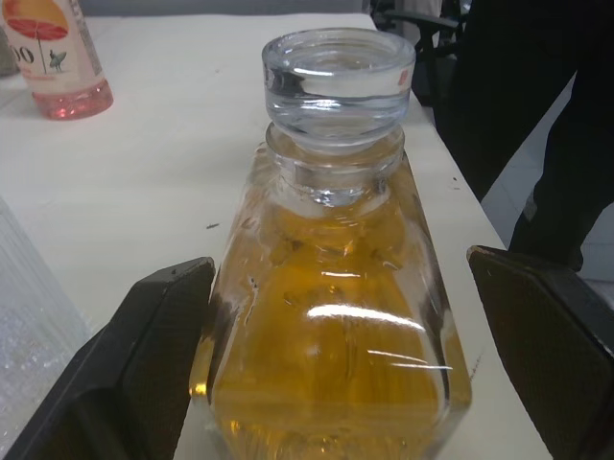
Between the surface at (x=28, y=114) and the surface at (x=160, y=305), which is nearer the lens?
the surface at (x=160, y=305)

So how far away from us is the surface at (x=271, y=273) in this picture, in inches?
~3.4 inches

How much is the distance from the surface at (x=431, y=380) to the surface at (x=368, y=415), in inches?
~0.5 inches

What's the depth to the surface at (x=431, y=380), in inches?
~2.9 inches

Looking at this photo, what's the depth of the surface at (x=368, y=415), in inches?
~2.8 inches

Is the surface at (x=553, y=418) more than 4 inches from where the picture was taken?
no

